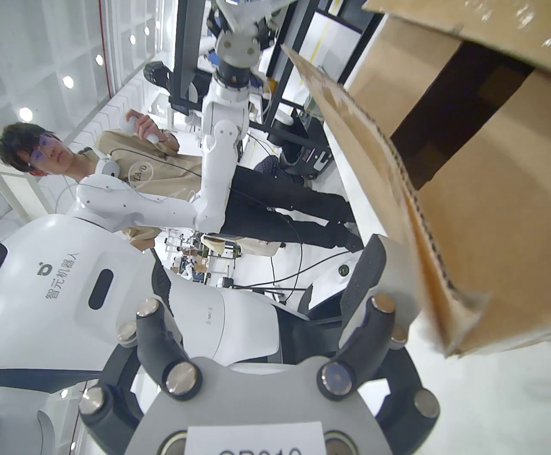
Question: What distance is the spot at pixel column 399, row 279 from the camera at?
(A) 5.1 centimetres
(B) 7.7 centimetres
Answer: B

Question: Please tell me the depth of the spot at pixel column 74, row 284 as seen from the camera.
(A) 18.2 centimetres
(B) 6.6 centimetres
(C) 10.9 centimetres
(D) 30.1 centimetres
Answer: D

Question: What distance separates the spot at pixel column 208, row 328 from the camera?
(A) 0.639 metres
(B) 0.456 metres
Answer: B

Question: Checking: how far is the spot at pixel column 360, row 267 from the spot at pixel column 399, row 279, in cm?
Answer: 1.8 centimetres

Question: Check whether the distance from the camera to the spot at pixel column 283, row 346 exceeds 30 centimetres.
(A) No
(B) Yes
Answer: B

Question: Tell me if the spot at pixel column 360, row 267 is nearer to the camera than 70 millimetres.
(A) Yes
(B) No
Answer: B

